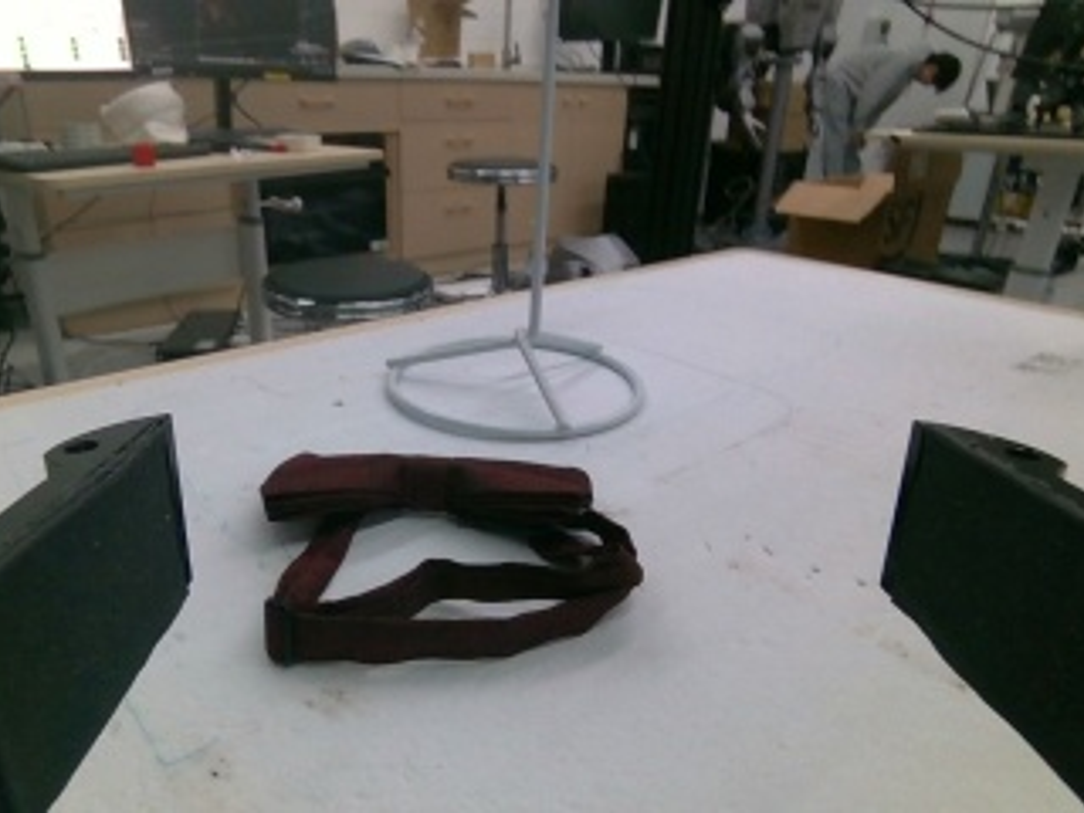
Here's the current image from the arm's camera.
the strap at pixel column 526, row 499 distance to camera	252 millimeters.
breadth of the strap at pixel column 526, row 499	107 millimeters.
